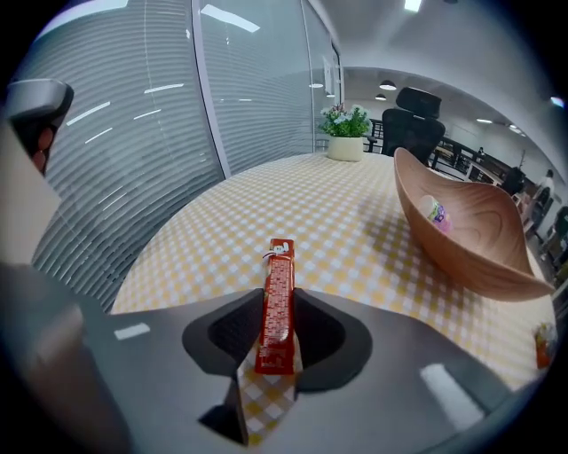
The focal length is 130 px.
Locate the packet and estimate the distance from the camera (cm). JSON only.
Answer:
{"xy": [277, 298], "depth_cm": 10.5}

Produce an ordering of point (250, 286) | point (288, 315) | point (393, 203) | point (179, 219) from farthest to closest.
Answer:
point (179, 219) → point (393, 203) → point (250, 286) → point (288, 315)

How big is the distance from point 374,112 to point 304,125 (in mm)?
3771

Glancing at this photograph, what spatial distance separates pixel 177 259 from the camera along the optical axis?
164 mm

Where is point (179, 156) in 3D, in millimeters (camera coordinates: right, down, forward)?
(-337, -223, 351)

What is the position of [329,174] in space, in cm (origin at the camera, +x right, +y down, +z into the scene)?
(12.4, -12.9, 32.4)

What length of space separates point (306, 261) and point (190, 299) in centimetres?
13.7

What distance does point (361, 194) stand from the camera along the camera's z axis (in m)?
0.235

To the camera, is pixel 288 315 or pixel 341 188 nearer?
pixel 288 315

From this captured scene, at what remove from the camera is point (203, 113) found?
34.9 cm

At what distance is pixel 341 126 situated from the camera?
33.9 centimetres

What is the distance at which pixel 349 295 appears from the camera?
108mm

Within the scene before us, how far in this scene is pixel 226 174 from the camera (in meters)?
0.514

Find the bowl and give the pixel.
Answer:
(461,231)

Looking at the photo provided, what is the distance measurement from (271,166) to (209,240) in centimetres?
33.3

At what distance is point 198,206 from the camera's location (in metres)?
0.279

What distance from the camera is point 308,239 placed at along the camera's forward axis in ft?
0.548

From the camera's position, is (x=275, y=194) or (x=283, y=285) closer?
(x=283, y=285)

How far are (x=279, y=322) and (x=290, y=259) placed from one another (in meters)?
0.060
